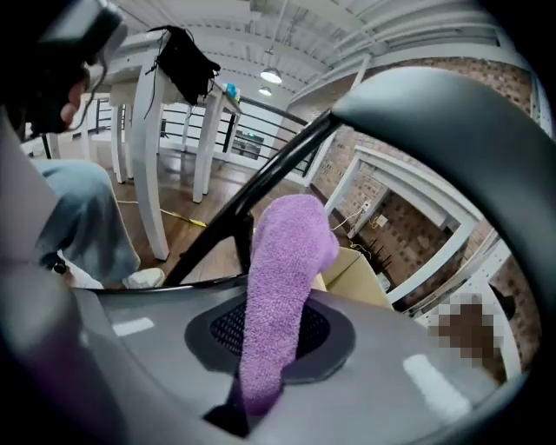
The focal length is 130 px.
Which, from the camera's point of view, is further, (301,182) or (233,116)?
(301,182)

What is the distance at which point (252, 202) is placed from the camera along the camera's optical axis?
117mm

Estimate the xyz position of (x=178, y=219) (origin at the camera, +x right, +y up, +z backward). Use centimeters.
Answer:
(-57.5, 0.0, -66.5)

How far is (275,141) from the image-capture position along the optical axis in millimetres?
1915

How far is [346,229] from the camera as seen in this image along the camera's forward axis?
1.375 meters

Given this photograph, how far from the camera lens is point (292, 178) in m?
2.223

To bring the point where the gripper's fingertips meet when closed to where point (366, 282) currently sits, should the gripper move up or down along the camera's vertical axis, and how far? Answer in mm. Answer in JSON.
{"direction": "down", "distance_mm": 216}

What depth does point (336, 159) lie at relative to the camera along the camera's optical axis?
1753 mm

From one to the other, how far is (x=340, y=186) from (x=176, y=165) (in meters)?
1.632

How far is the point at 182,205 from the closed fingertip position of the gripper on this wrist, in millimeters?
923

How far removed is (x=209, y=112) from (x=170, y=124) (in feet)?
5.954

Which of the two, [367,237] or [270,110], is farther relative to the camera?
[270,110]

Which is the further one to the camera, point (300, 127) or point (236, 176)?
point (300, 127)

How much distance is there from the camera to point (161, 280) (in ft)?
1.201

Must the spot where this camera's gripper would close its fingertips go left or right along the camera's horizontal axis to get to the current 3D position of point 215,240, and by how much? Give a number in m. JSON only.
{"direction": "left", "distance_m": 0.058}

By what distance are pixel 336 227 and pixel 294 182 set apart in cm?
113.7

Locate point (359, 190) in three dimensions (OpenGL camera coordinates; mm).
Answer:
(934, 324, -1319)

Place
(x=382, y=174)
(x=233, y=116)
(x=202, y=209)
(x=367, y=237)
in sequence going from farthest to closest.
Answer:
(x=233, y=116) → (x=367, y=237) → (x=202, y=209) → (x=382, y=174)

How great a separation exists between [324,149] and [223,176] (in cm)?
156.9

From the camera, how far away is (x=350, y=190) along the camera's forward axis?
56.76 inches

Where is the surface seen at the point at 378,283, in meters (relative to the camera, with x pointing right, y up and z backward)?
(0.406, -0.257, -0.414)

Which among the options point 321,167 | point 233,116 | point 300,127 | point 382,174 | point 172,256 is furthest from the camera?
point 321,167

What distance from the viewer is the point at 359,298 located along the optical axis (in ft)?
1.535

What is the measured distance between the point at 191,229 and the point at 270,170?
0.730 m

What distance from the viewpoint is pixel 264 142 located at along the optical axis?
75.30 inches

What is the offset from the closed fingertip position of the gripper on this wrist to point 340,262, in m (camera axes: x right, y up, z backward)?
(0.307, -0.149, -0.450)

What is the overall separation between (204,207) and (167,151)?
4.831ft
